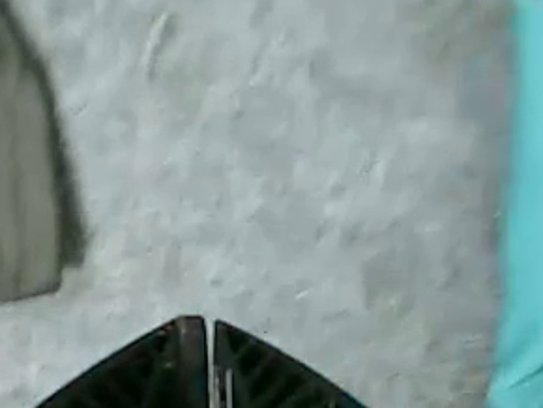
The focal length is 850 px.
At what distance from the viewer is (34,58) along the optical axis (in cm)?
23.9

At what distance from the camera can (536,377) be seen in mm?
262

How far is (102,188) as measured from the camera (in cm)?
24.6

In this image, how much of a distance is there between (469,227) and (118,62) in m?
0.114

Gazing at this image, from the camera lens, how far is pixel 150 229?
24.8 cm

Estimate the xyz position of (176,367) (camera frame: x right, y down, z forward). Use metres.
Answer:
(-0.013, 0.022, 0.117)

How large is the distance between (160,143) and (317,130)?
46 mm

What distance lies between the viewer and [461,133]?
254mm

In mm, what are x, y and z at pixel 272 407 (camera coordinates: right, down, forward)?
(0, 26, 110)

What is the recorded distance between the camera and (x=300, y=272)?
254 millimetres

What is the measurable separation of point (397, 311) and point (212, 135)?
3.03 inches

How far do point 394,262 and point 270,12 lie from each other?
0.083 m

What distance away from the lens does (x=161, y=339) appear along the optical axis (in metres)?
0.121

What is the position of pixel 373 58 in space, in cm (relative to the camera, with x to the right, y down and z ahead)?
(3.0, -4.2, 24.9)

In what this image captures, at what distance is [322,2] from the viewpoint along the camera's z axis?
0.807ft

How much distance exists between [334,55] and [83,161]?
79 millimetres

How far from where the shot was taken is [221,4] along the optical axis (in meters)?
0.243
